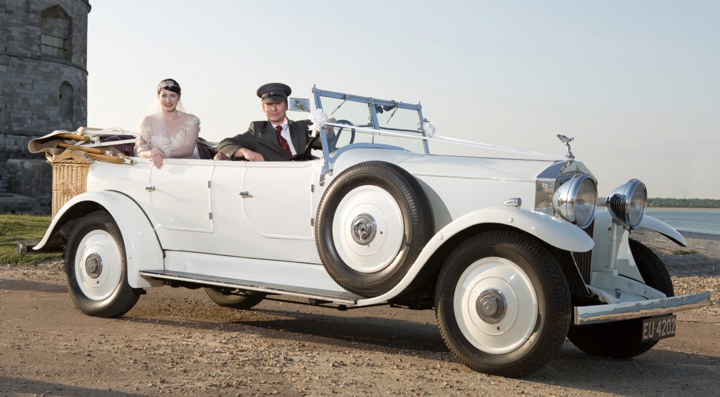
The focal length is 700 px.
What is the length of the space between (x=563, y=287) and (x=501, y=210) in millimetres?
535

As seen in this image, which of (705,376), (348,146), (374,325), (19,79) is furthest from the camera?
(19,79)

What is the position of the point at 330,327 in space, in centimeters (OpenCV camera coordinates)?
(-25, 111, 601)

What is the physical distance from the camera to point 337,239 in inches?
184

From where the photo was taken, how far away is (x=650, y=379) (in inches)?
166

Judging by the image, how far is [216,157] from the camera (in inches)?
230

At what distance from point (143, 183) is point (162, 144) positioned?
1.63ft

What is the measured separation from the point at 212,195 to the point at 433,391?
267 cm

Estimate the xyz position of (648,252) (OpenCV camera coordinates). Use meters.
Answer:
(2.02, 0.38, 4.91)

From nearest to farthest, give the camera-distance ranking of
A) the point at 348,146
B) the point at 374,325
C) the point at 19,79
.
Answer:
the point at 348,146 → the point at 374,325 → the point at 19,79

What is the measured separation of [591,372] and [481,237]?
1.21m

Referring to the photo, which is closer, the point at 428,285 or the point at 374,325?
the point at 428,285

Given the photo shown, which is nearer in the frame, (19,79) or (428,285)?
(428,285)

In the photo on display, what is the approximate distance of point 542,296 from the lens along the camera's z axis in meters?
3.78

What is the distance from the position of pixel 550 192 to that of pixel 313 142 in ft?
6.48

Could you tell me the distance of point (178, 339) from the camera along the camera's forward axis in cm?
498

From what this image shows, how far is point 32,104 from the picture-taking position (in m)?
34.4

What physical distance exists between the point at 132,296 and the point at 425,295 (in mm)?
2688

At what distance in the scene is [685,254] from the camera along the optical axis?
16.5 metres

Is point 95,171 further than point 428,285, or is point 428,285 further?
point 95,171

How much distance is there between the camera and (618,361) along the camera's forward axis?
481 centimetres

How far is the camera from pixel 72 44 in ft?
117

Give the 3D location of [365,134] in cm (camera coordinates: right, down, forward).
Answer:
(4, -51, 550)
